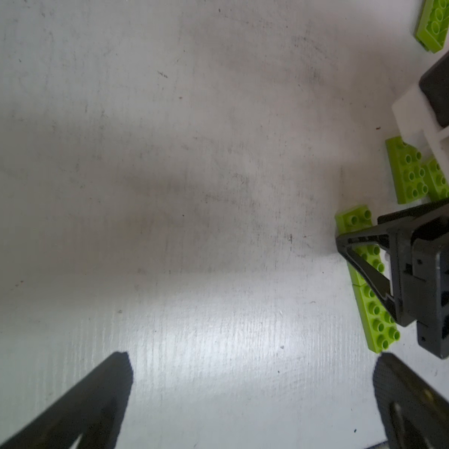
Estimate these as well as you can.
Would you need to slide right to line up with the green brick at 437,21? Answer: yes
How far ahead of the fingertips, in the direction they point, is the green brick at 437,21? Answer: around 27 cm
